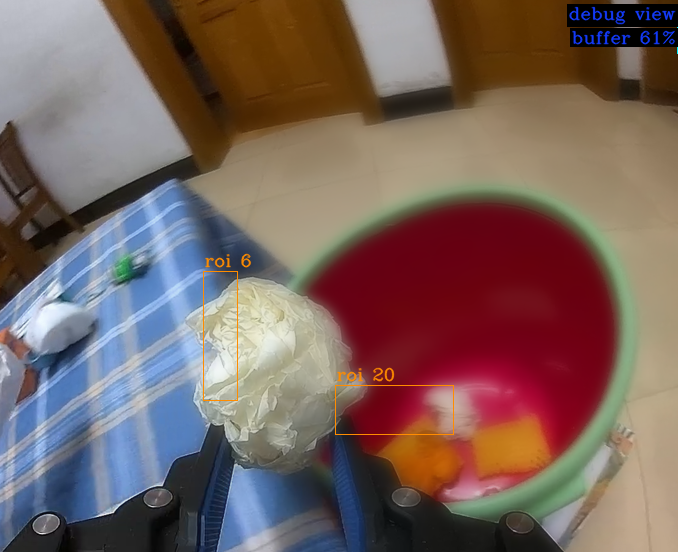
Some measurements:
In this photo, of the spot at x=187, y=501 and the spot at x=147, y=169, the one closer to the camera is the spot at x=187, y=501.
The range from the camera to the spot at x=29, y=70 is 1.32 m.
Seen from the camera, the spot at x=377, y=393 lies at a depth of 0.39 m.
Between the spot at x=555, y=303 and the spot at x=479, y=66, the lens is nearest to the spot at x=555, y=303.
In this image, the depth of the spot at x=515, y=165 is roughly 1.22 m.
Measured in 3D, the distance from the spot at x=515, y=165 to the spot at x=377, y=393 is 1.15 m.
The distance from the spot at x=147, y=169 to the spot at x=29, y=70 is 0.99 m.
